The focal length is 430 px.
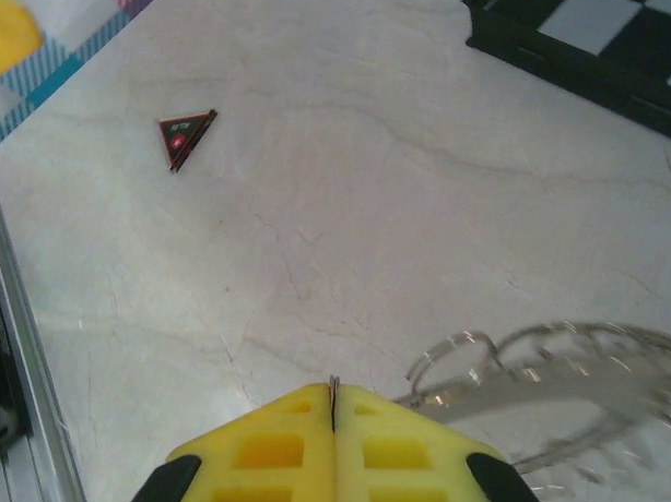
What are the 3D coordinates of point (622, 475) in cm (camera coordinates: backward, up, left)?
(-21.9, -11.3, -14.5)

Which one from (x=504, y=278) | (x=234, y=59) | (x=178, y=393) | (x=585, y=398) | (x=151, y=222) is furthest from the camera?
(x=234, y=59)

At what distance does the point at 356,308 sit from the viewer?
11.55 inches

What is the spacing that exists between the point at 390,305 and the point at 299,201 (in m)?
0.111

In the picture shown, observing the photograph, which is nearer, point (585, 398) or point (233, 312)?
point (585, 398)

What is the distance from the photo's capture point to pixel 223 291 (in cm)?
33.3

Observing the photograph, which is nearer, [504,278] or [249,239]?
[504,278]

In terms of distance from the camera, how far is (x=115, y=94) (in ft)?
1.524

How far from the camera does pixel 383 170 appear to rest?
32.1cm

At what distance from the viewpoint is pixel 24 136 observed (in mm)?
497

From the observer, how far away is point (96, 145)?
0.445 metres

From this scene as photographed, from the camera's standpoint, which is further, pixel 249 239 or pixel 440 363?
pixel 249 239

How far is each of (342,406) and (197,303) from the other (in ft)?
0.922

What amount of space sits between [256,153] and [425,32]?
0.172 m

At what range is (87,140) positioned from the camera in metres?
0.454

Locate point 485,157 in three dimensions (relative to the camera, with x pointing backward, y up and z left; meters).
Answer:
(-0.298, 0.065, -0.104)

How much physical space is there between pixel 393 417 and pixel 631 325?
0.731 feet

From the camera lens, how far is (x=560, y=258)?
0.261 m

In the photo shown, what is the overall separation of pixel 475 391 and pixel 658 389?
0.297ft

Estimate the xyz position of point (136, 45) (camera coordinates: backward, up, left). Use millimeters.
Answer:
(-481, 236, 228)

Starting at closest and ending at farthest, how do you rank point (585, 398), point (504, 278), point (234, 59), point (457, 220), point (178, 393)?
point (585, 398)
point (504, 278)
point (457, 220)
point (178, 393)
point (234, 59)

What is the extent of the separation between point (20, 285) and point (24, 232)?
6.0 centimetres

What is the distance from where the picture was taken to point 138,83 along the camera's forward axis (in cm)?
45.7
